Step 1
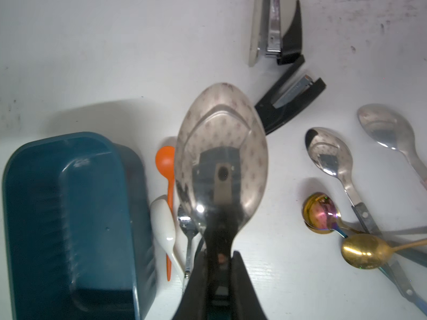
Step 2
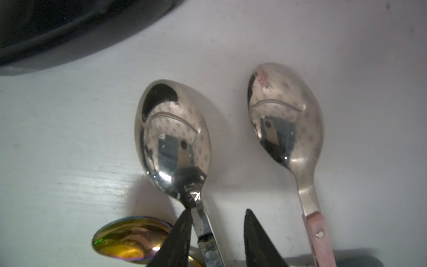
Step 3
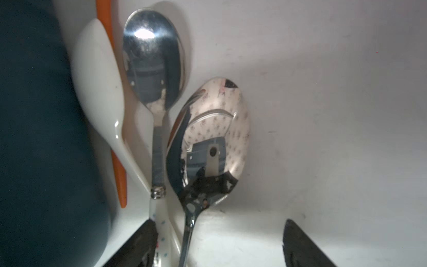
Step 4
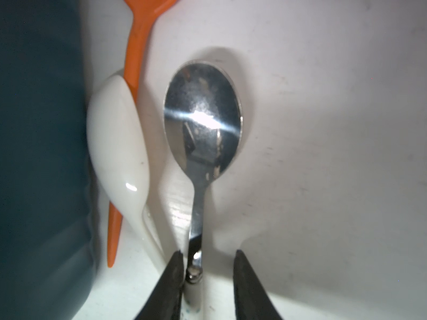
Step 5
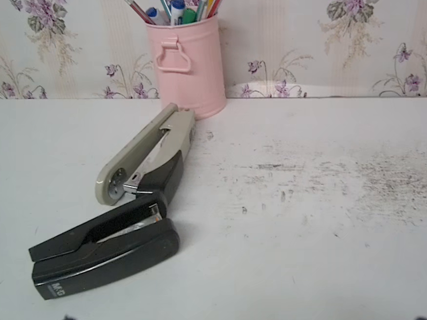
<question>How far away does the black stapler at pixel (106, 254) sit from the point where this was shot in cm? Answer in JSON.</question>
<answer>{"answer_cm": 24.0}</answer>
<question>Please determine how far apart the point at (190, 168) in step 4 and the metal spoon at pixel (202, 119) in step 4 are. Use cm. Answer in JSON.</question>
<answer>{"answer_cm": 2.0}</answer>
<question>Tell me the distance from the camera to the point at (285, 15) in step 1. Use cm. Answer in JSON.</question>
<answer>{"answer_cm": 20.8}</answer>
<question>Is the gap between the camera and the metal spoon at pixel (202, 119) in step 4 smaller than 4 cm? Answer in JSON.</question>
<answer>{"answer": false}</answer>
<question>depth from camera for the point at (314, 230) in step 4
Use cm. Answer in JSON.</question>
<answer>{"answer_cm": 8.5}</answer>
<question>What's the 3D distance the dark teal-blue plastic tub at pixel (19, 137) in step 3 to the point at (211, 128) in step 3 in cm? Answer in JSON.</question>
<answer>{"answer_cm": 7.8}</answer>
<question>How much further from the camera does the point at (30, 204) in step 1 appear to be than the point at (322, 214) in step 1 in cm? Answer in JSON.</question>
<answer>{"answer_cm": 3.4}</answer>
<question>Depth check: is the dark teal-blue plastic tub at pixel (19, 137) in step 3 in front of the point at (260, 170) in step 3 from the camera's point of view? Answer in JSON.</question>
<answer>{"answer": true}</answer>
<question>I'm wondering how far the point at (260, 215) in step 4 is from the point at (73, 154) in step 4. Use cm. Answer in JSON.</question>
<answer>{"answer_cm": 9.2}</answer>
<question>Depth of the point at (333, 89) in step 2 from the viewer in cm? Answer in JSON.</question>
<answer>{"answer_cm": 10.4}</answer>
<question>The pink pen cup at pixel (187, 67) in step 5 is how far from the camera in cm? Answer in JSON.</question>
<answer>{"answer_cm": 40.9}</answer>
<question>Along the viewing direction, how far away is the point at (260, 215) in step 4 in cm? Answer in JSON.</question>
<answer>{"answer_cm": 8.7}</answer>
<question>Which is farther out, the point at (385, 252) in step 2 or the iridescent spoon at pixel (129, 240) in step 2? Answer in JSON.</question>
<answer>{"answer": "point at (385, 252) in step 2"}</answer>
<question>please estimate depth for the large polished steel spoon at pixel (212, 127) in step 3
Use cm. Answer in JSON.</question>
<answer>{"answer_cm": 9.1}</answer>
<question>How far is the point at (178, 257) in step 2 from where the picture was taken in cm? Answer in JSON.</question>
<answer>{"answer_cm": 6.7}</answer>
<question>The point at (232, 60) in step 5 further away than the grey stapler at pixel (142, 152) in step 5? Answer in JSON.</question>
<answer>{"answer": true}</answer>
